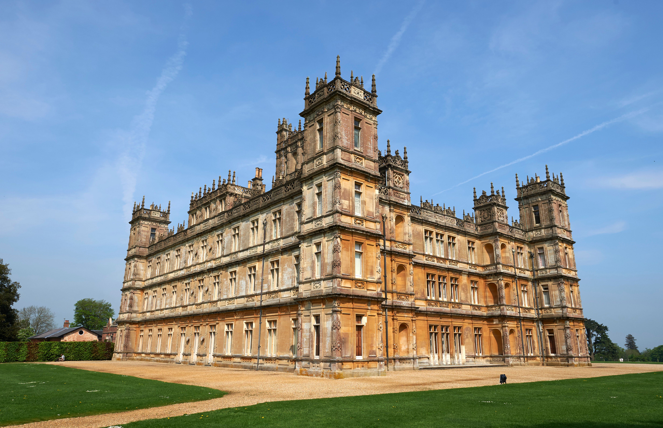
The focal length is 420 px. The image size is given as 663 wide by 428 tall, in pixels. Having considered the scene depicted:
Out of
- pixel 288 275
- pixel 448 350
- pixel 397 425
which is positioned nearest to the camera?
pixel 397 425

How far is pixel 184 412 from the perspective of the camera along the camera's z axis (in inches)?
469

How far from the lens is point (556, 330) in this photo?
41688 millimetres

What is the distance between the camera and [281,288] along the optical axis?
29.7 metres

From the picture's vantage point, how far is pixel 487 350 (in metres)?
38.9

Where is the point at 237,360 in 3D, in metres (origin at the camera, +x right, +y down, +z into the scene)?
(-7.23, 11.32, 32.38)

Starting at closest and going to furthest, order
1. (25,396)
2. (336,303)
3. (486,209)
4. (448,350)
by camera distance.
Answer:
(25,396) < (336,303) < (448,350) < (486,209)

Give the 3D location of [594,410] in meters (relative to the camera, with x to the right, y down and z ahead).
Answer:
(7.58, 5.66, 12.08)

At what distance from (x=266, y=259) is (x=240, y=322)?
5.82 metres

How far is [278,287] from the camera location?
99.6 ft

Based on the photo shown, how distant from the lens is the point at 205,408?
12.7 m

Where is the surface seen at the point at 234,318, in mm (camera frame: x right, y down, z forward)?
(-7847, 8453, 34000)

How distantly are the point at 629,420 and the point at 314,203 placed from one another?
19351mm

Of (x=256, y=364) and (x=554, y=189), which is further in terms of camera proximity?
(x=554, y=189)

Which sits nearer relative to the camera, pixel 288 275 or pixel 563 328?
pixel 288 275

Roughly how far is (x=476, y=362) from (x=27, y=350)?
47.0m

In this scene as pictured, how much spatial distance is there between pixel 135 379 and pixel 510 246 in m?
35.2

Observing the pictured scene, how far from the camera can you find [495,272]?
40031 mm

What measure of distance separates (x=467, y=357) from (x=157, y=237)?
128 ft

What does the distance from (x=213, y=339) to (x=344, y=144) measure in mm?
21187

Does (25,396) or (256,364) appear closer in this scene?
(25,396)

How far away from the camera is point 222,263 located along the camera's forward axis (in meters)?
37.0

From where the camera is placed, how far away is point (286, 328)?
28.7 meters
